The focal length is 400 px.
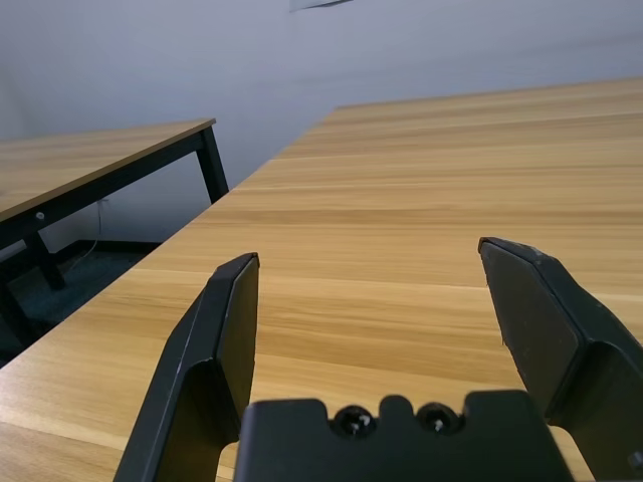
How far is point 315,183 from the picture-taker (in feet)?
1.746

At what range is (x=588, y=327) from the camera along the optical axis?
0.077 meters

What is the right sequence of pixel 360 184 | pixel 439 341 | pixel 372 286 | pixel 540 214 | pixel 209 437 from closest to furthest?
pixel 209 437 → pixel 439 341 → pixel 372 286 → pixel 540 214 → pixel 360 184

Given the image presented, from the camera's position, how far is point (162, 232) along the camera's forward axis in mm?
1940

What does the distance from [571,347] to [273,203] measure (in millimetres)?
435

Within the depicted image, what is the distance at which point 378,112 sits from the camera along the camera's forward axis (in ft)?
2.871

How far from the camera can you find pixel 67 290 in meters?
1.898

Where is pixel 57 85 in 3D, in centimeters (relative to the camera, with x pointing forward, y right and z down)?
(163.0, -109.5, -65.2)

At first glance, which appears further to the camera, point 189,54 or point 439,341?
point 189,54

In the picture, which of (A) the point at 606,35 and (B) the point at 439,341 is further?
(A) the point at 606,35

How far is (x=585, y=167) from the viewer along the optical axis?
444 millimetres

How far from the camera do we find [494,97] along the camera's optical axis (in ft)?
2.710

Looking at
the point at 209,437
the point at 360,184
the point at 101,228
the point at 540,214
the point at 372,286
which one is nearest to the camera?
the point at 209,437

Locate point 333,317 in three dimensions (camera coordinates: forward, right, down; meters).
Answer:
(0.280, 0.008, 0.053)

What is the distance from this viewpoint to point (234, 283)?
9.9cm

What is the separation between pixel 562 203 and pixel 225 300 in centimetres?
38.6

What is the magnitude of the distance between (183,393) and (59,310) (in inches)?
80.17

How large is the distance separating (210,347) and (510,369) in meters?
0.193

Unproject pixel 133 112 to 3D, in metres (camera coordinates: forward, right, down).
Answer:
(1.568, -0.751, -0.518)

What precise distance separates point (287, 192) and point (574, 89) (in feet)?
2.099

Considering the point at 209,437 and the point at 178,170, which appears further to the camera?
the point at 178,170

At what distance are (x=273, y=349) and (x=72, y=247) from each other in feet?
7.662

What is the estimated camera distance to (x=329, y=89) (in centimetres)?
124.7
